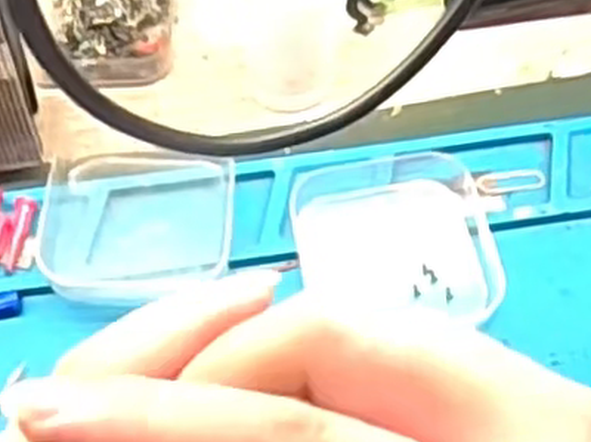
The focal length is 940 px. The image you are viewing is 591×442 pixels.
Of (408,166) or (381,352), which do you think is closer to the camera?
(381,352)

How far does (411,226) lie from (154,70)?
0.125m

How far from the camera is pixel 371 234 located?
0.324 m

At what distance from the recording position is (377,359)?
166 millimetres

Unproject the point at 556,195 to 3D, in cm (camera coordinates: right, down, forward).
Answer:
(9.3, -0.9, 33.7)

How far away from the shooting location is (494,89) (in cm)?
36.9

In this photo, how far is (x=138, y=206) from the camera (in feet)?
1.087

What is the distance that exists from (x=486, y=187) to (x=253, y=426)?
0.710ft

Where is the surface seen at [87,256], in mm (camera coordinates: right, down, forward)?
(-70, 12, 318)

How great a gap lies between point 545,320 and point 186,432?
195 mm

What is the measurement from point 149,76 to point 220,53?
30 millimetres

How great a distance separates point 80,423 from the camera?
14.9 cm

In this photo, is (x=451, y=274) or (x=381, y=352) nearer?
(x=381, y=352)

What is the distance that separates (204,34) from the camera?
388 millimetres

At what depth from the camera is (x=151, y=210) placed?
0.330 m

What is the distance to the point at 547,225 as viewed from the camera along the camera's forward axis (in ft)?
1.093

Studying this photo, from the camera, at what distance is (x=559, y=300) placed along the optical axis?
31.7 cm

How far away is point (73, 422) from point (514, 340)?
191 millimetres

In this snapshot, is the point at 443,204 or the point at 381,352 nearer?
the point at 381,352

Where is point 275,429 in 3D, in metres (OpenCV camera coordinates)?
(-0.003, 0.032, 0.143)

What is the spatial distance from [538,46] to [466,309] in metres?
0.128
